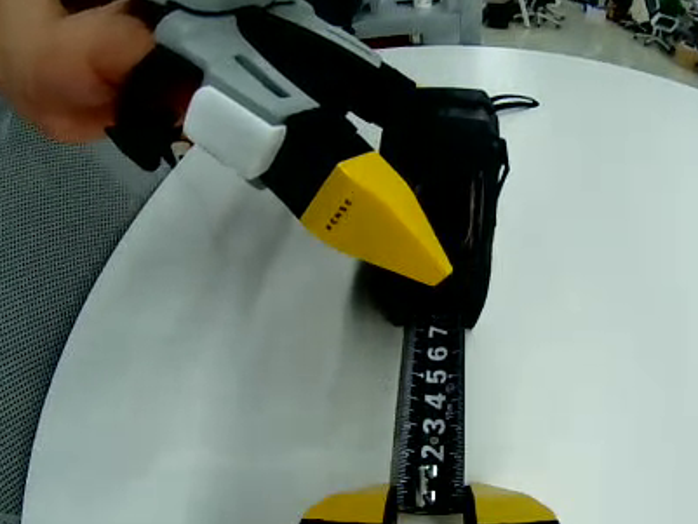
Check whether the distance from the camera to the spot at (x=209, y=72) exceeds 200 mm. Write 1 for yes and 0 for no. 0
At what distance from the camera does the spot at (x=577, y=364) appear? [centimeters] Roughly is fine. 13
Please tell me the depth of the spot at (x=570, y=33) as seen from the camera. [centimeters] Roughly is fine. 311
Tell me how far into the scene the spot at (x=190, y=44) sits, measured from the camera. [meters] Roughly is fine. 0.10
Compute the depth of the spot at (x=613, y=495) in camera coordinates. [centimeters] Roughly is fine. 9
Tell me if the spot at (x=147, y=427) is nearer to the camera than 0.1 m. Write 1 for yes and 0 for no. 0
